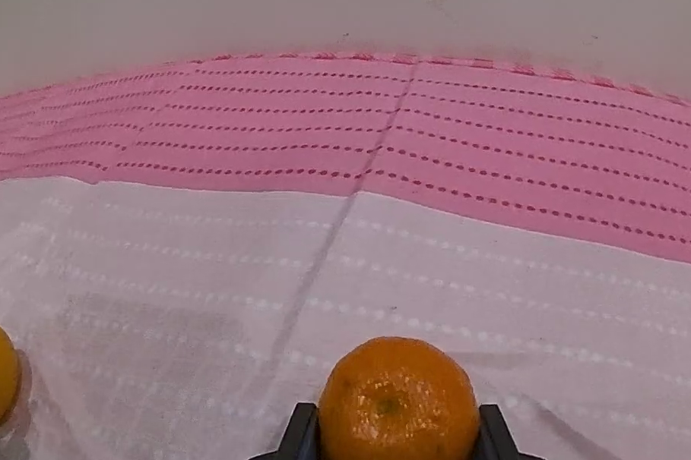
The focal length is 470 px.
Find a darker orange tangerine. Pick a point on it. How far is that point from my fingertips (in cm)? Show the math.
Where the fingertips would meet: at (402, 431), depth ≈ 12.9 cm
Darker orange tangerine: at (399, 417), depth ≈ 11.2 cm
Ahead = object depth − fingertip depth = 11.2 − 12.9 = -1.7 cm
Right of the fingertips ≈ -0.1 cm
Down from the fingertips ≈ -0.8 cm
Total distance = √(ahead² + right² + down²) = √((-1.7)² + (-0.1)² + (-0.8)²) = 1.9 cm
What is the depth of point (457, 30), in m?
0.29
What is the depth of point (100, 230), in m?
0.20
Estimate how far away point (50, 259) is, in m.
0.19
